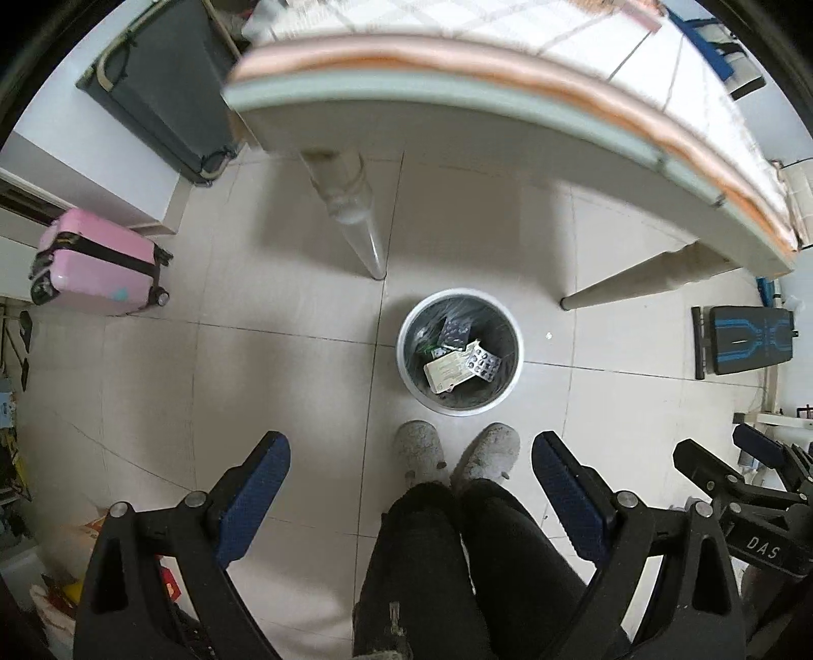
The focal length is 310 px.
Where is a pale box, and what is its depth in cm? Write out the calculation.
Position in the image: (447, 372)
Endpoints: (448, 352), (463, 382)
Size in pixels = √((463 - 448)² + (382 - 352)²) = 34 px
True size ≈ 7.8 cm
Depth = focal length × true size / size in pixels = 310 × 7.8 / 34 = 71.1 cm
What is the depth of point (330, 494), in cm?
90.3
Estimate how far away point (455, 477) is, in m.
0.898
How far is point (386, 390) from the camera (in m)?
0.930
